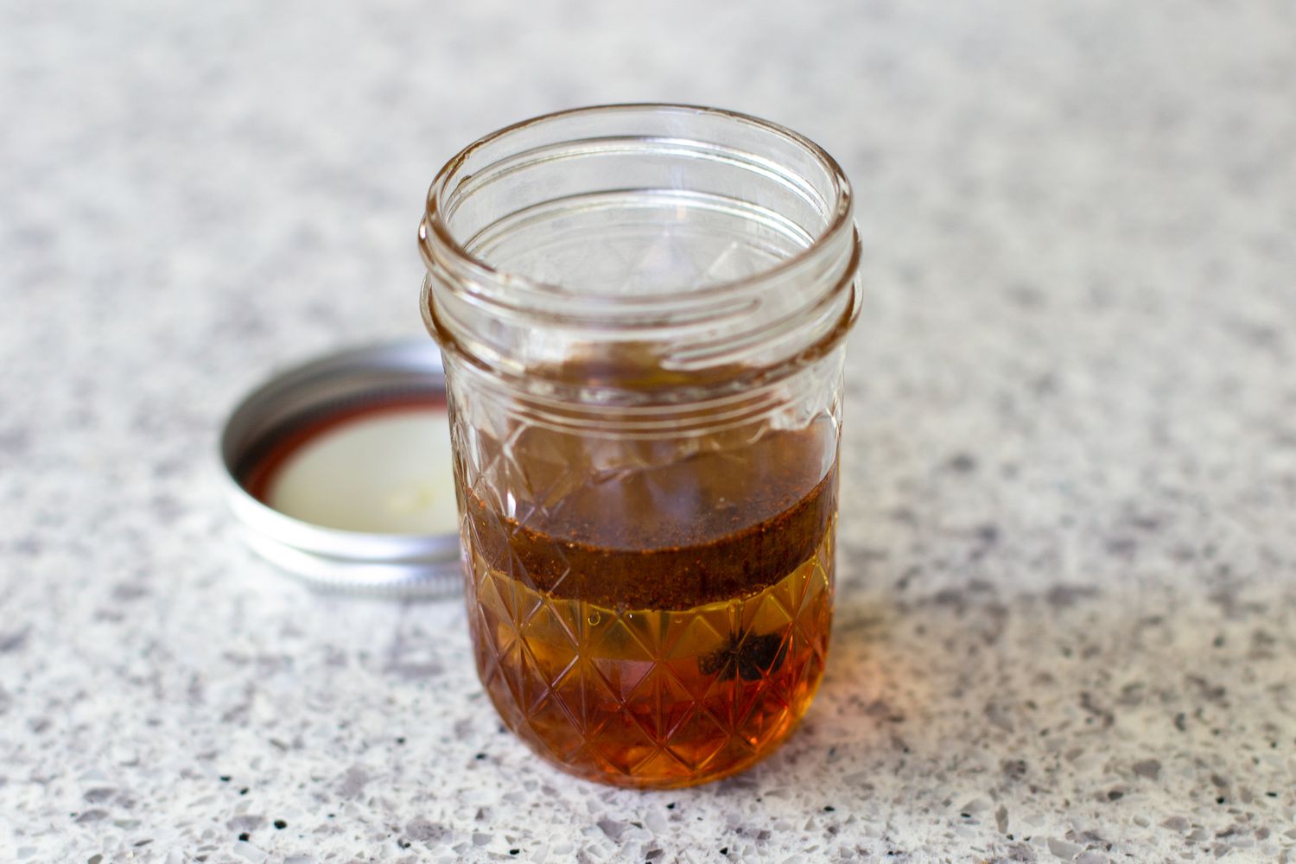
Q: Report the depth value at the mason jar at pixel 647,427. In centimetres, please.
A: 31.3
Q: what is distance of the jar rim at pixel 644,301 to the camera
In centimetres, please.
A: 29.8
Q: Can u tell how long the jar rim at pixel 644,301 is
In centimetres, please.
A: 6.5
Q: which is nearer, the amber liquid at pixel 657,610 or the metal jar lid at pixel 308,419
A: amber liquid
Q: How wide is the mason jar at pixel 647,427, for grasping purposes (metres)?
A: 0.061
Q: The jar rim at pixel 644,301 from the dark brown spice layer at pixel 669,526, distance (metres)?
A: 0.041
